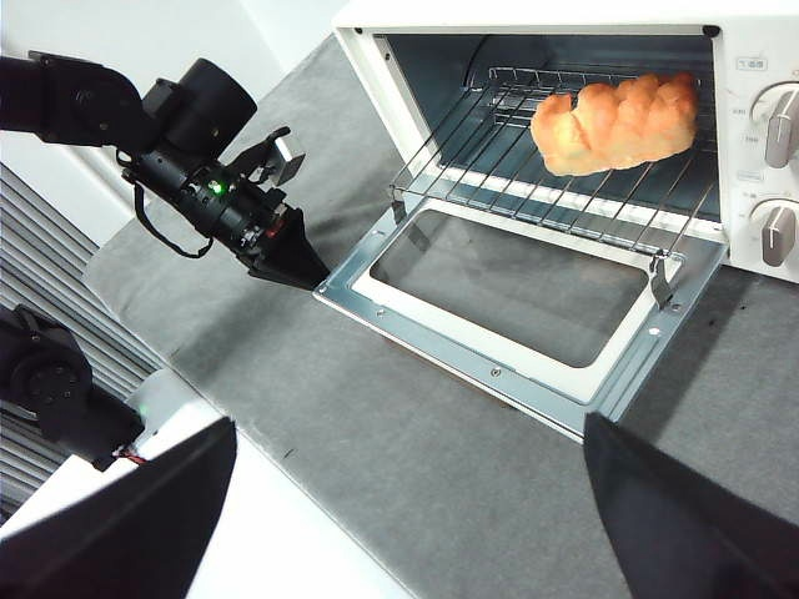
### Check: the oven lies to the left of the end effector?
no

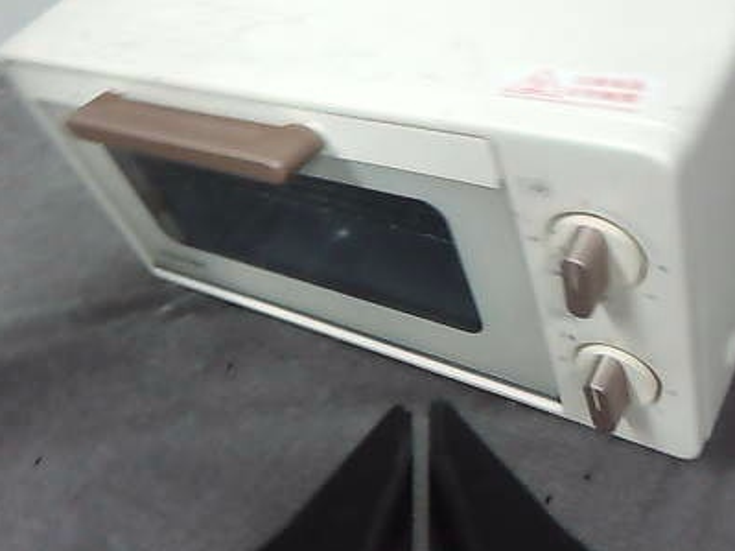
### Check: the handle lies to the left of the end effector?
yes

